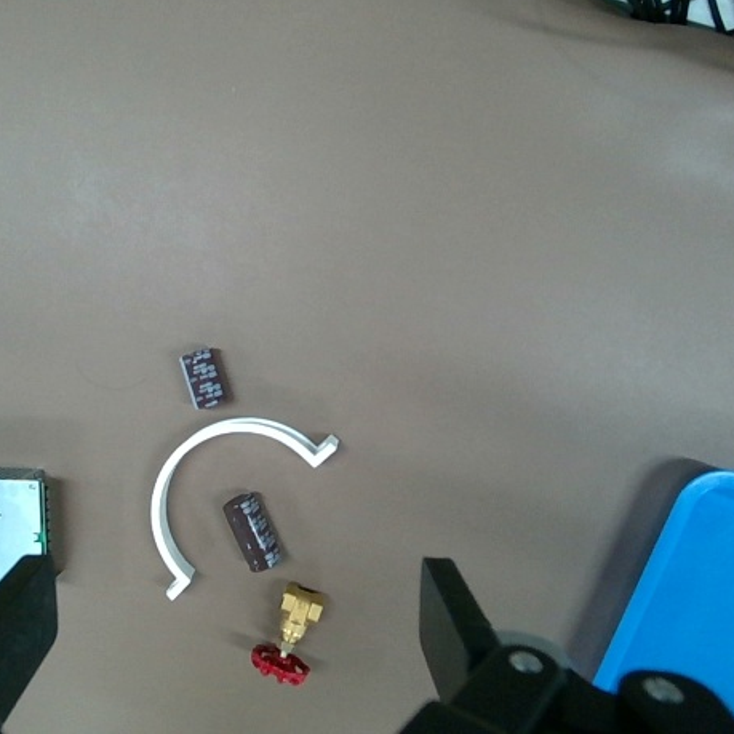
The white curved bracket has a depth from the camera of 0.516 m.
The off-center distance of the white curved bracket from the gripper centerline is 0.010 m to the right.
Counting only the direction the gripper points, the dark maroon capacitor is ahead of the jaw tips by 0.348 m.
